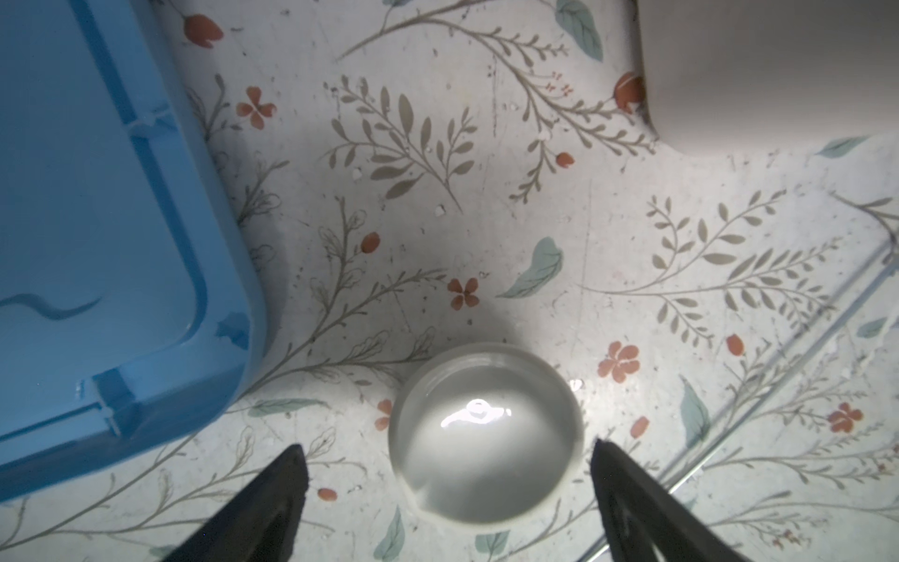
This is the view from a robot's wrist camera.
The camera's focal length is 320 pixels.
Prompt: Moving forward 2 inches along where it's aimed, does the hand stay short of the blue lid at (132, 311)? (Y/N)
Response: N

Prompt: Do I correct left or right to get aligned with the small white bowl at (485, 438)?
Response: Going by the photo, right.

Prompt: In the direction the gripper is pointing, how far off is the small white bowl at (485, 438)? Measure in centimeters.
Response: Still 1.9 centimeters.

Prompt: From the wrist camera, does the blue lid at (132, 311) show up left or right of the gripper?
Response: My answer: left.

